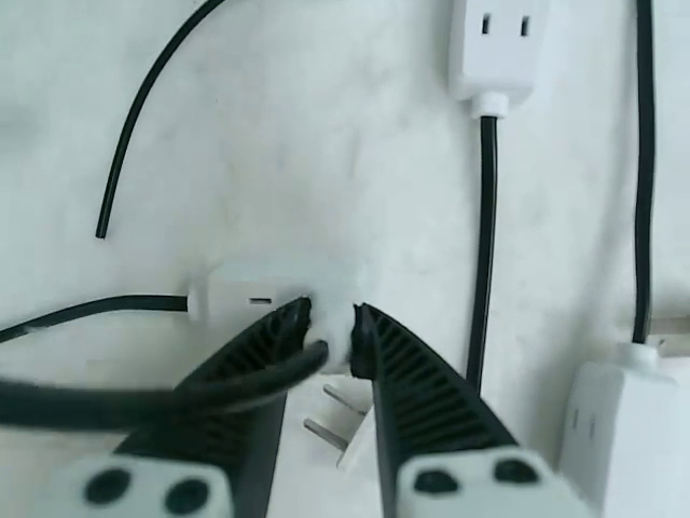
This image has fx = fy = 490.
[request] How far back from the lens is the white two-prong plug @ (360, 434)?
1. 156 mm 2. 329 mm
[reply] 1
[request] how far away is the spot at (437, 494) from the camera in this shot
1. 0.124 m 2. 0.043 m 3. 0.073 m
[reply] 3
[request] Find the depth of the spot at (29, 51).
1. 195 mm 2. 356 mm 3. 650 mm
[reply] 1
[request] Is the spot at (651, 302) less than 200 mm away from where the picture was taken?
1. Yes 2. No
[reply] 1
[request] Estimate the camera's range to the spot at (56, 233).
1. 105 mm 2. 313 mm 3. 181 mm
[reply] 3
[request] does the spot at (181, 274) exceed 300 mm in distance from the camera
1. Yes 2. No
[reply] 2
